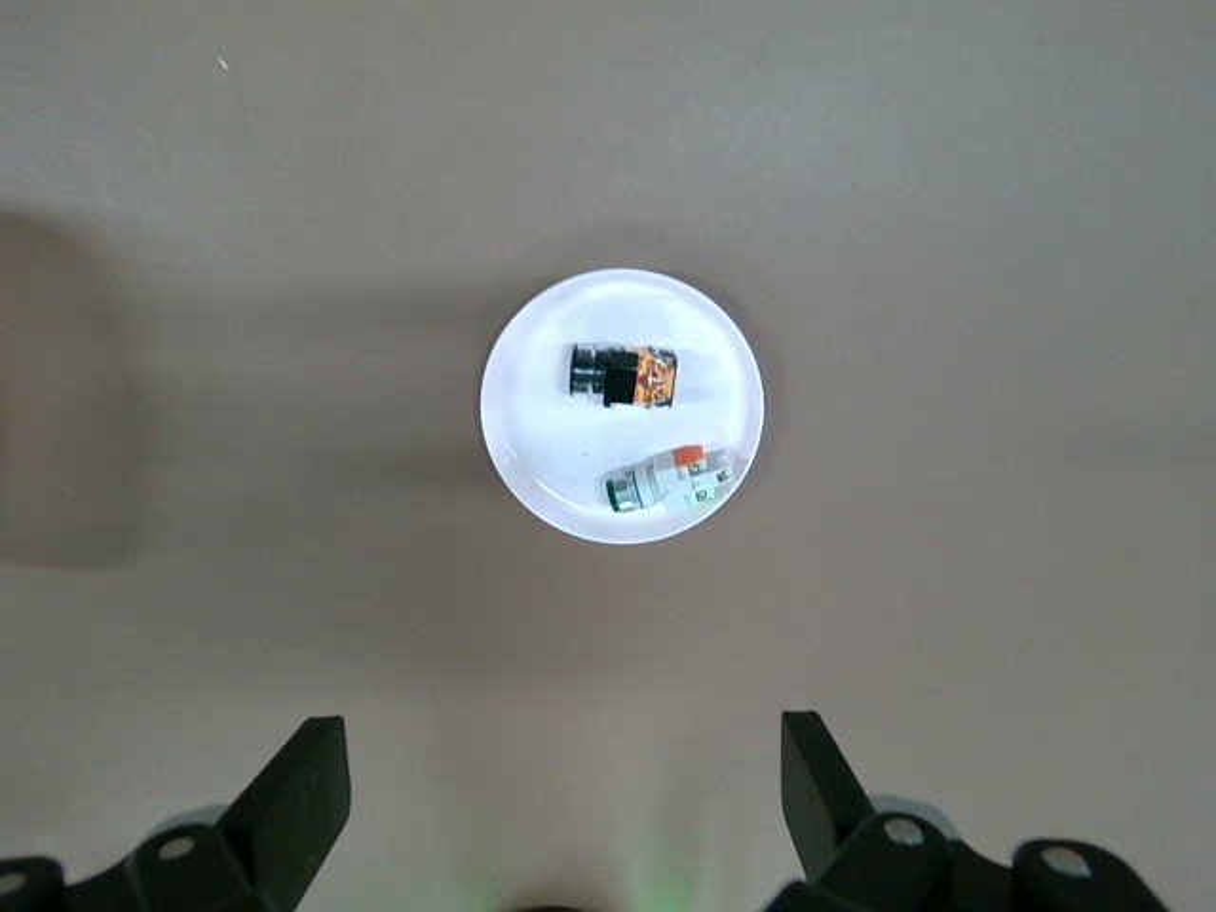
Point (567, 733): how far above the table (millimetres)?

About 0 mm

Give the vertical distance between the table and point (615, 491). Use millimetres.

About 26 mm

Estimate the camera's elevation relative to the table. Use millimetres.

About 483 mm

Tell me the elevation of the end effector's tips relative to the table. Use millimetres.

About 347 mm

